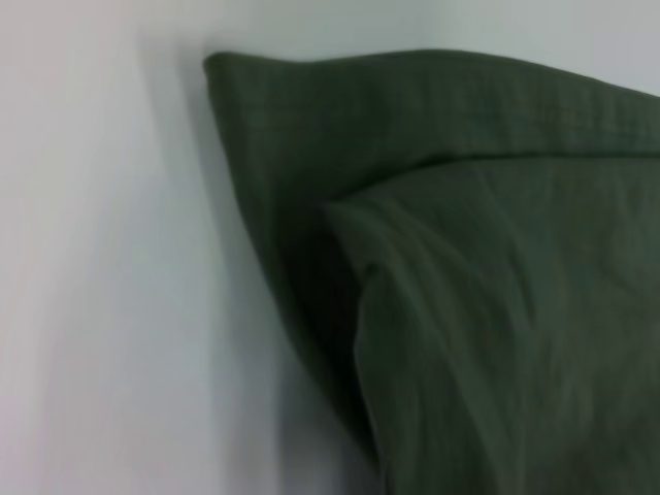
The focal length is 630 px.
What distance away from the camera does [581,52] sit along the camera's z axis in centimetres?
27.9

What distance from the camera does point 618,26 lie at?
0.299m

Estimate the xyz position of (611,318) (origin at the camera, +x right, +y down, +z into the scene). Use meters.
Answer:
(0.126, 0.029, 0.278)

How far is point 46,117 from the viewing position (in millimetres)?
147

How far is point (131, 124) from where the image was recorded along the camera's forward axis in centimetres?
15.9

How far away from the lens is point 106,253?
0.153 m

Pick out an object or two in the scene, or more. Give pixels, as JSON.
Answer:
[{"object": "cloth", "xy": [485, 290]}]

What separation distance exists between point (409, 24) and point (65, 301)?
0.481 feet

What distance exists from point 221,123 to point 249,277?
0.141 feet

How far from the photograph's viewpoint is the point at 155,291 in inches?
6.26

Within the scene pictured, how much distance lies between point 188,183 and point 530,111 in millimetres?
152

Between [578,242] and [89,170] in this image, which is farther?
[578,242]

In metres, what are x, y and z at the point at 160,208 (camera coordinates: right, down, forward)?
(-0.042, -0.011, 0.161)

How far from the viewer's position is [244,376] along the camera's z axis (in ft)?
0.565

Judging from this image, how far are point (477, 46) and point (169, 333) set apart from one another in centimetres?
16.0

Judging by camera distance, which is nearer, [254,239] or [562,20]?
[254,239]

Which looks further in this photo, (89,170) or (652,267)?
(652,267)

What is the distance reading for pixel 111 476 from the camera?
15.0 cm
